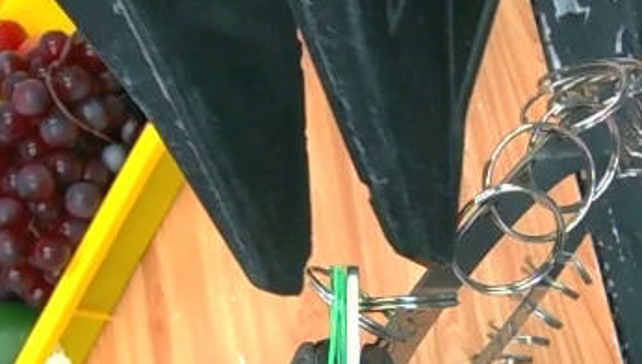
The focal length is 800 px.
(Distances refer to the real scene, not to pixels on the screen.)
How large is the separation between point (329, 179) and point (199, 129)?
34.1 cm

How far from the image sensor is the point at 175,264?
0.506 m

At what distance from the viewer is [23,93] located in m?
0.447

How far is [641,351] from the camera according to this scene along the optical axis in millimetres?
382

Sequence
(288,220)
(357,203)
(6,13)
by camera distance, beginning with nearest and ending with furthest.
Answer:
(288,220) → (357,203) → (6,13)

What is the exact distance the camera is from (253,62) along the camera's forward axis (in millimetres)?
152

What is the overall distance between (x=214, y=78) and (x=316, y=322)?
332 millimetres

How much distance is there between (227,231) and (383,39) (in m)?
0.045

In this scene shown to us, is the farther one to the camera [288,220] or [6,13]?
[6,13]

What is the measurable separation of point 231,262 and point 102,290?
8.1 centimetres

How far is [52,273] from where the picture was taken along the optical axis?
469mm

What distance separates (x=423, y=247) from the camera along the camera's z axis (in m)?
0.129

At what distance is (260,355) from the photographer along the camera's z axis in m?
0.469

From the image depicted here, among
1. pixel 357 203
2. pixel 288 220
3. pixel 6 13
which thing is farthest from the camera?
pixel 6 13

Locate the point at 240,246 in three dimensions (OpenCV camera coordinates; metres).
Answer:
(-0.014, 0.012, 0.142)

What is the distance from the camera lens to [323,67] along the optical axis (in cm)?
12.0

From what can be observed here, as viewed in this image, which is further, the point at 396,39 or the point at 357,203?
the point at 357,203

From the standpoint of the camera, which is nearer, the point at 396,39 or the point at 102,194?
the point at 396,39

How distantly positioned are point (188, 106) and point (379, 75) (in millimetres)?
35

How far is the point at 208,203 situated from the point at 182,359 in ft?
1.208

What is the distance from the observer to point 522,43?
0.446 meters

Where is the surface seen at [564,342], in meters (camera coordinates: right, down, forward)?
(0.125, 0.082, 0.399)

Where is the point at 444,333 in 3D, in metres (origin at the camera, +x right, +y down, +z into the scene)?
(0.066, 0.081, 0.423)
